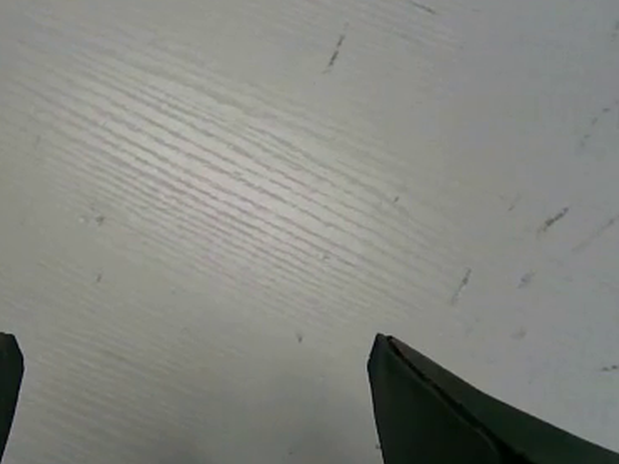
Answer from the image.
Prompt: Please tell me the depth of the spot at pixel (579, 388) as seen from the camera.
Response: From where the picture was taken, the spot at pixel (579, 388) is about 257mm away.

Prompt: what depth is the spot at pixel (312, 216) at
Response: Relative to the camera, the spot at pixel (312, 216) sits at a depth of 256mm.

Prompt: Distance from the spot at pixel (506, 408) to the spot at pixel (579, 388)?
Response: Measured in 3D, the distance from the spot at pixel (579, 388) to the spot at pixel (506, 408) is 171mm.

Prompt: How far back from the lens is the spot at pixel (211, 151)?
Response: The camera is separated from the spot at pixel (211, 151) by 256mm.

